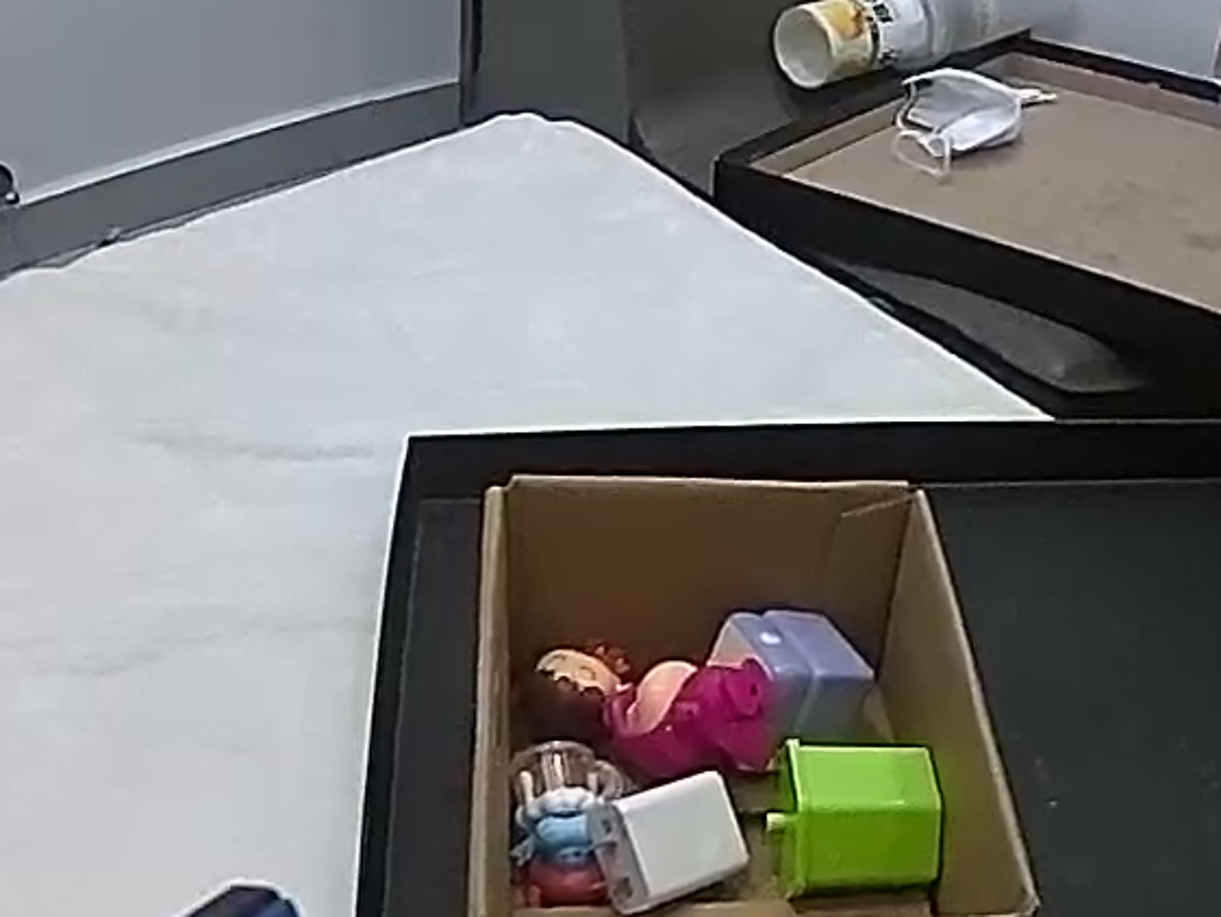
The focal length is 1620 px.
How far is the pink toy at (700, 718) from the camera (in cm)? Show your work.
Actual size: about 6.1 cm
Edges: (607, 728), (769, 711)
Size in the image = sqrt((769 - 607)^2 + (728 - 711)^2) = 163 px
Distance = focal length * actual size / size in the image = 1620 * 6.1 / 163 = 60.6 cm
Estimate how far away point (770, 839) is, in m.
0.560
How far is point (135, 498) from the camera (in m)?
0.721
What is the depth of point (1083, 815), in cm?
62.0
